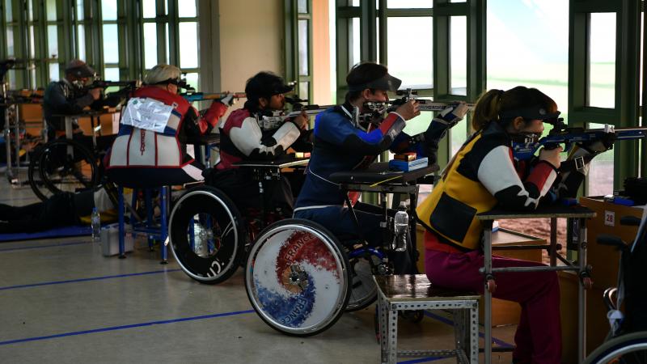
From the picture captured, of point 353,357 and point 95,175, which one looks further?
point 95,175

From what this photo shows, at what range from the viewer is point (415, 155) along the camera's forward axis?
14.8 feet

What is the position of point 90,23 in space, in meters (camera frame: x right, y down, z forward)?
(-3.91, -2.66, 16.70)

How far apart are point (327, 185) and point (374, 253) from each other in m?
0.39

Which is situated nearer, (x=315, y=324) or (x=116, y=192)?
(x=315, y=324)

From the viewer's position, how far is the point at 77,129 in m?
9.22

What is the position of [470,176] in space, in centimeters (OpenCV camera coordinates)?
(54, -2, 364)

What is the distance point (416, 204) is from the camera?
4.45 metres

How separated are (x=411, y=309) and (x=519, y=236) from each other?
4.00 ft

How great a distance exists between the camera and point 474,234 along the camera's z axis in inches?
144

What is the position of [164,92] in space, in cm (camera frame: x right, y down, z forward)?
(-101, -57, 634)

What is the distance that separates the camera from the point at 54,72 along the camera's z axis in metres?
18.8

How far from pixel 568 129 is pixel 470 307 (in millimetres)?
759

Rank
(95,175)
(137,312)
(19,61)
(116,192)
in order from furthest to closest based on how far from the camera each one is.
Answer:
(19,61)
(95,175)
(116,192)
(137,312)

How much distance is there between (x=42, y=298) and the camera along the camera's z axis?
5.45m

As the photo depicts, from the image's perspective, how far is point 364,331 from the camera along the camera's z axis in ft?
15.0

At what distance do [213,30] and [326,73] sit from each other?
3.91 feet

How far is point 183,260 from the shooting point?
5703 mm

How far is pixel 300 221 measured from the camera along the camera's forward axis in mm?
4266

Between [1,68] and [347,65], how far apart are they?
556 cm

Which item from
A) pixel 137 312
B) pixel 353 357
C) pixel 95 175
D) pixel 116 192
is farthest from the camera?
pixel 95 175

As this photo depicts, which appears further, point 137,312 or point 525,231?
point 525,231

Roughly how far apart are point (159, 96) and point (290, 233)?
2294 millimetres
